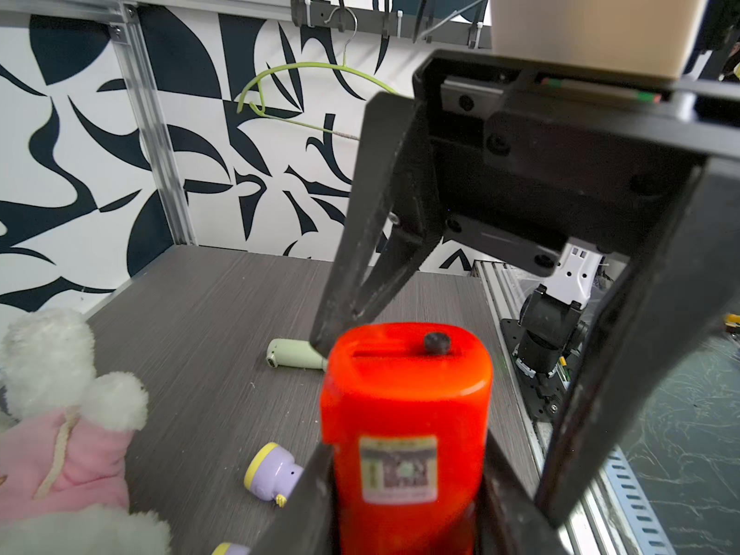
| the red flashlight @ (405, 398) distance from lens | 6 centimeters |
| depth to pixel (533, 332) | 45 centimeters |
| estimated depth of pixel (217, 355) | 52 centimeters |
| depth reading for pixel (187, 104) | 67 centimeters |
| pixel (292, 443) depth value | 41 centimeters |
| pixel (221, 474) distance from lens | 38 centimeters |
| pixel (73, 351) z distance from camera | 38 centimeters |
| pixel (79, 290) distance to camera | 60 centimeters |
